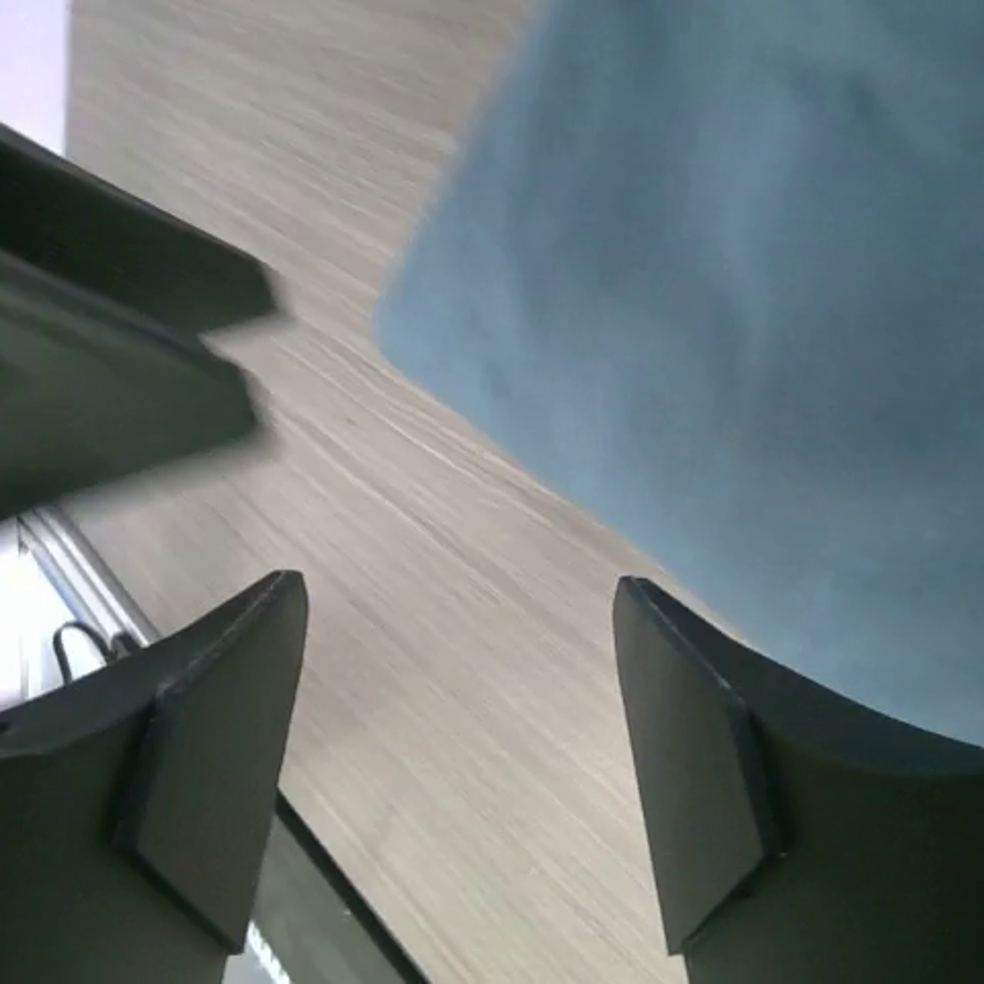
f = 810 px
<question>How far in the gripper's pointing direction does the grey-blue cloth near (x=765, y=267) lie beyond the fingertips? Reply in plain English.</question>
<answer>Approx. 102 mm.</answer>
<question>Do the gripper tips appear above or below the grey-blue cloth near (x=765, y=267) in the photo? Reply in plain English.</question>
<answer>The gripper tips appear below the grey-blue cloth near (x=765, y=267) in the photo.</answer>
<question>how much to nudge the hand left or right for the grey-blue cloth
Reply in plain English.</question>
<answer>My estimate is 81 mm right.</answer>
